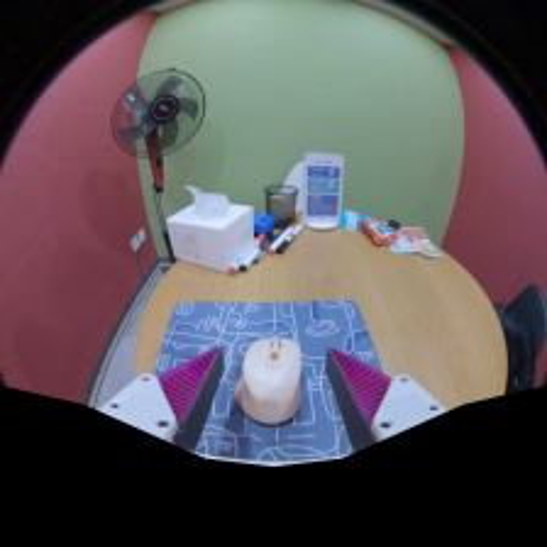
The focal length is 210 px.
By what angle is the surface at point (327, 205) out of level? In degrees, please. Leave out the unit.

85

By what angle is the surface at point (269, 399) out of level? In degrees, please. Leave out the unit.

41

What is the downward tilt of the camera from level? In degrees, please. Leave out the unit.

38

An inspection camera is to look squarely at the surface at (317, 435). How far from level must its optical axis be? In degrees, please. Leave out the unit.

90

